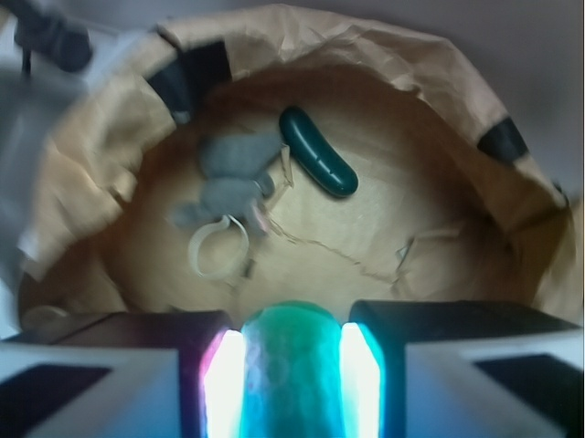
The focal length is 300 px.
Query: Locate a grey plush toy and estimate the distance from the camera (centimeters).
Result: column 233, row 173, 21.4 centimeters
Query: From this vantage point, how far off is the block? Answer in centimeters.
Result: not in this picture
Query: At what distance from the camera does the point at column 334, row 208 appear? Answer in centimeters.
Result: 23.1
